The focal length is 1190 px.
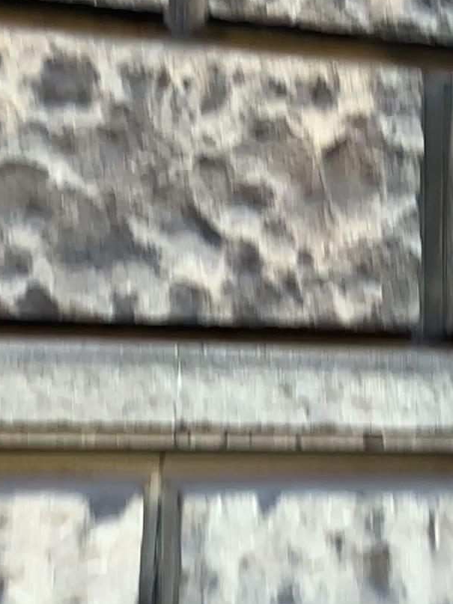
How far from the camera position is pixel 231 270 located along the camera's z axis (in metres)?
1.92

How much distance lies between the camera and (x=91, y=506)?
1.88m

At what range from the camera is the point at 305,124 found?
1971 mm

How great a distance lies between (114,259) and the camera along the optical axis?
188cm

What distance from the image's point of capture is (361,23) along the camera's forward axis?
2.00 metres

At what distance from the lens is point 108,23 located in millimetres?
1951

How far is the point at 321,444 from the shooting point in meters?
1.92

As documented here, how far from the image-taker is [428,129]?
2.02 meters

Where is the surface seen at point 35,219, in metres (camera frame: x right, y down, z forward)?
(-0.29, -0.13, 1.86)

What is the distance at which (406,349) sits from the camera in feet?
6.47
